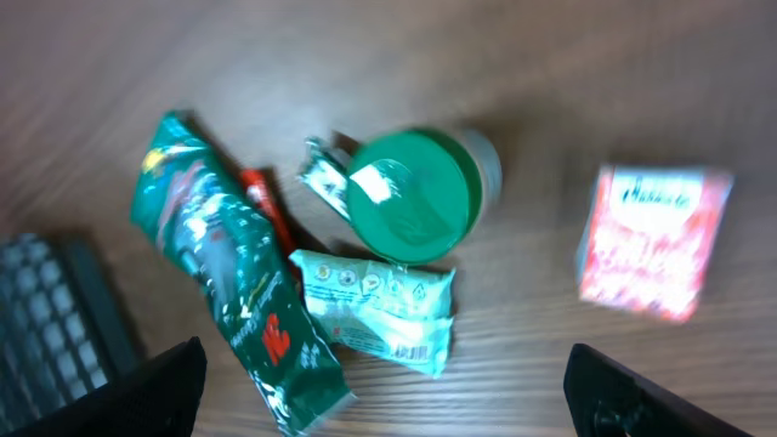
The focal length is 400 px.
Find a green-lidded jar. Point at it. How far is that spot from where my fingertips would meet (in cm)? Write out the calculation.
Where the fingertips would meet: pixel (384, 361), depth ≈ 9.5 cm
Green-lidded jar: pixel (425, 171), depth ≈ 18.2 cm
Ahead = object depth - fingertip depth = 18.2 - 9.5 = 8.7 cm
Right of the fingertips ≈ 1.9 cm
Down from the fingertips ≈ -5.6 cm
Distance = sqrt(ahead^2 + right^2 + down^2) = sqrt(8.7^2 + 1.9^2 + (-5.6)^2) = 10.5 cm
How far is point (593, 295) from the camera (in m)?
0.22
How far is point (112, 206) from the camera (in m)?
0.45
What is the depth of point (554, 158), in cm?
23.4
